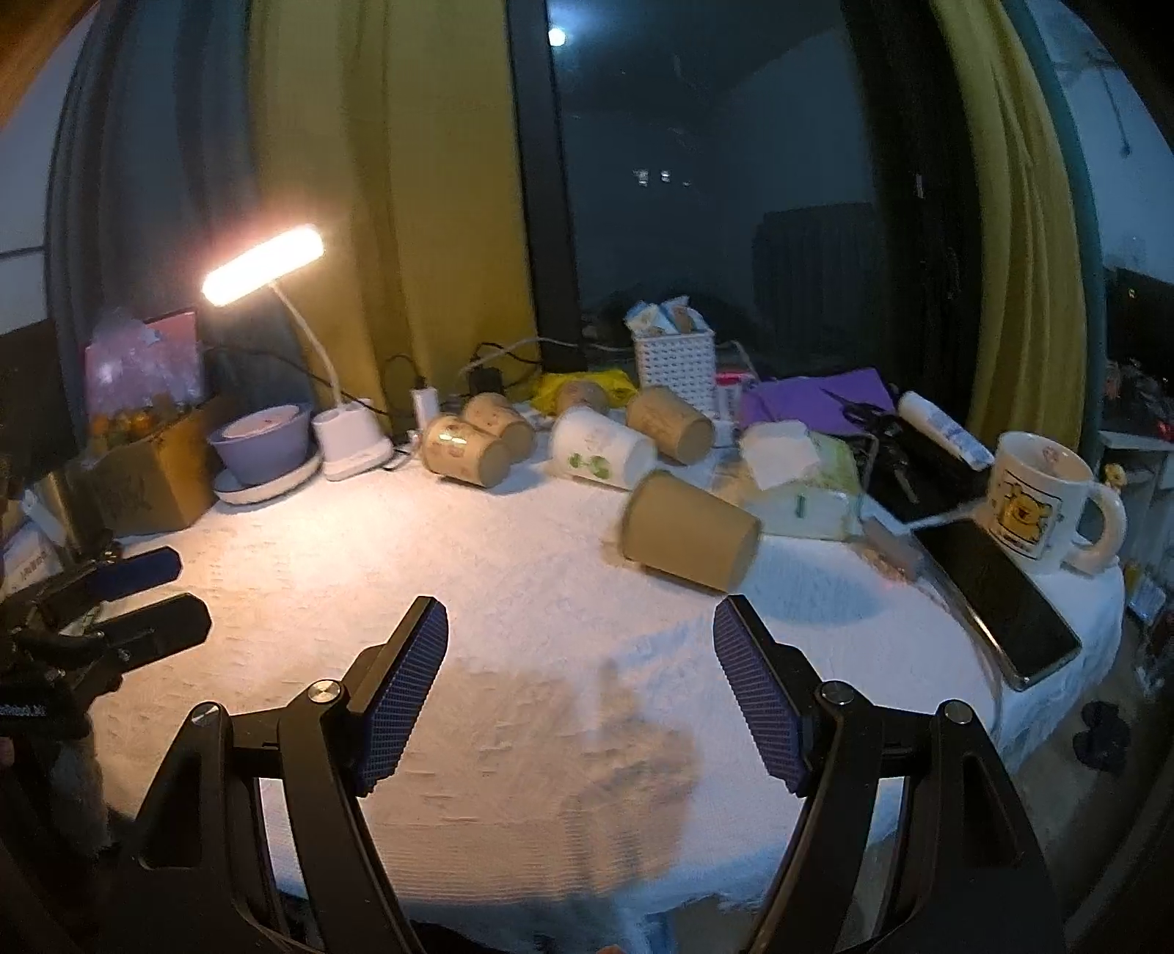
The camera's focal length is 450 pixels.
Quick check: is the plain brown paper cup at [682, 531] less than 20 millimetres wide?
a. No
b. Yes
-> a. No
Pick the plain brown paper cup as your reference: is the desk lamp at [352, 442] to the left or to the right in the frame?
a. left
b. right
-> a. left
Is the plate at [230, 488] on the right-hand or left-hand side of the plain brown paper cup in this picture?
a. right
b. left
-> b. left
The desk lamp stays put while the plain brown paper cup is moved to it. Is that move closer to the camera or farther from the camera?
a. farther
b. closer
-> a. farther
